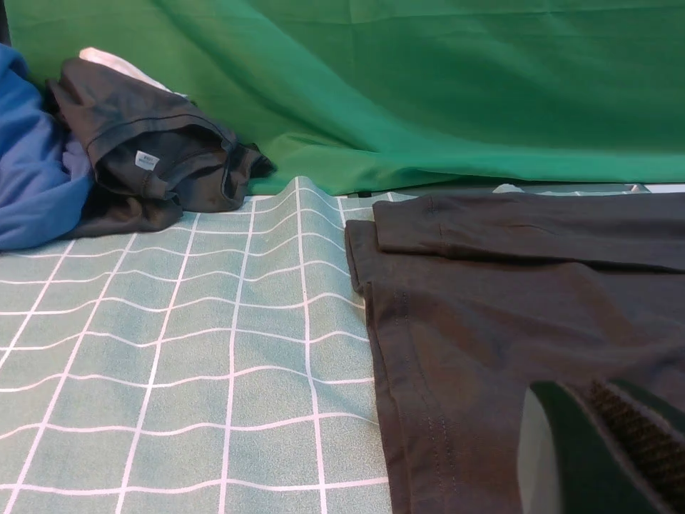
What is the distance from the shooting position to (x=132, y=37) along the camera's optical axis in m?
0.596

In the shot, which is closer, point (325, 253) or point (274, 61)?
point (325, 253)

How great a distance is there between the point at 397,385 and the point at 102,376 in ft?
0.559

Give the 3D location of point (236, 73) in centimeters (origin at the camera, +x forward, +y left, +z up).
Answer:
(60.7, 10.0, 17.3)

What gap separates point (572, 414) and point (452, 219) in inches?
17.84

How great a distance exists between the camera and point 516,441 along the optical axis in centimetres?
32.0

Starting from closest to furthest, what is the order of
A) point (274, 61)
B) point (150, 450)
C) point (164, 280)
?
point (150, 450) → point (164, 280) → point (274, 61)

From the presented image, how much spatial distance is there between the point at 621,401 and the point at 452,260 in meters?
0.382

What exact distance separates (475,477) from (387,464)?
42 mm

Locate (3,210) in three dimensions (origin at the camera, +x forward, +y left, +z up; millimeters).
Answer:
(481, 253, 35)

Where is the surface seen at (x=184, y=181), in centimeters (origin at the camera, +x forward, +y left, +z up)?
(56.9, 14.0, 6.7)

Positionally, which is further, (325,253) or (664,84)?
(664,84)

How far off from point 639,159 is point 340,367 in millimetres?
432

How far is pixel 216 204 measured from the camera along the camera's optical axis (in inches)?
22.58

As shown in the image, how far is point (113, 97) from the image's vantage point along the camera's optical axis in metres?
0.544

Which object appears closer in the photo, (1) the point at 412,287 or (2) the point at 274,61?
(1) the point at 412,287

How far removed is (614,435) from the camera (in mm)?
98

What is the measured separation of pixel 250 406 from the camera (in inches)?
13.97

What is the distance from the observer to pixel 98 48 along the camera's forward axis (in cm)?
60.0

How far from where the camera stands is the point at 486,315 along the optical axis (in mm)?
410

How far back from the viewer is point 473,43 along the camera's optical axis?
598 millimetres

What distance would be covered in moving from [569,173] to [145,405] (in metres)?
0.465

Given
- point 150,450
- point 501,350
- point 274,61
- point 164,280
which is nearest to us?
point 150,450
